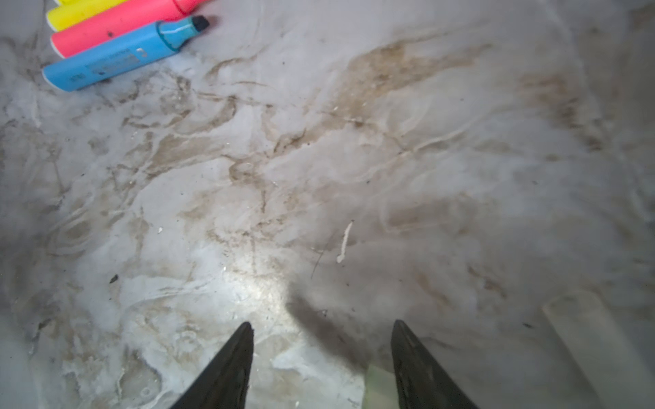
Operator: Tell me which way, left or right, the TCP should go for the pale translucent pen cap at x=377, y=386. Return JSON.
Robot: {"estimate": "right"}
